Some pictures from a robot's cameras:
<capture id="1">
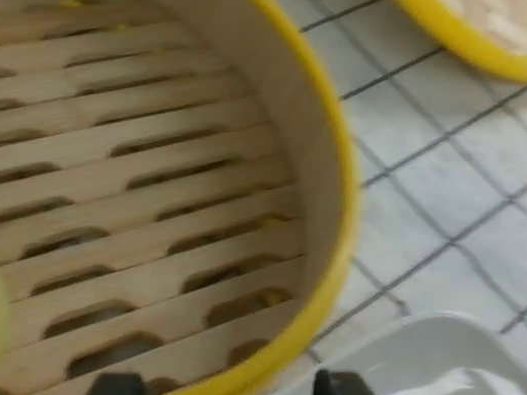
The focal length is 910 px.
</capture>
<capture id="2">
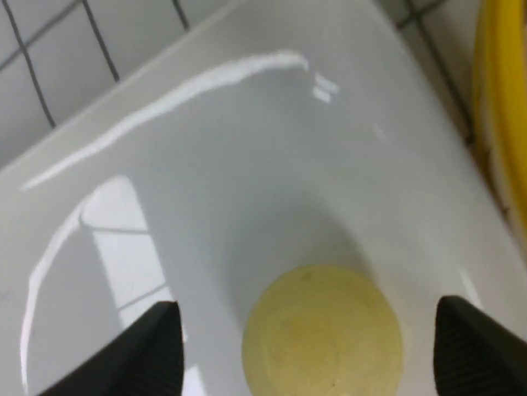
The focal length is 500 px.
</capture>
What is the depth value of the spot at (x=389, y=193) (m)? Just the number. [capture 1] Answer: 0.382
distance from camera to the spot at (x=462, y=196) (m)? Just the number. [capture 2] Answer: 0.169
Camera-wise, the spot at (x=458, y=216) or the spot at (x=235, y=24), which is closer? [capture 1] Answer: spot at (x=235, y=24)
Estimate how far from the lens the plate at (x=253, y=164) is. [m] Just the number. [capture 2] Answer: 0.217
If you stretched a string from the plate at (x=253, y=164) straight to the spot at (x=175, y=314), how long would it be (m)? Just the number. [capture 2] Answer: 0.113
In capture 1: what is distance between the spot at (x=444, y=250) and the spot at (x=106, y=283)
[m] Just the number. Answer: 0.161
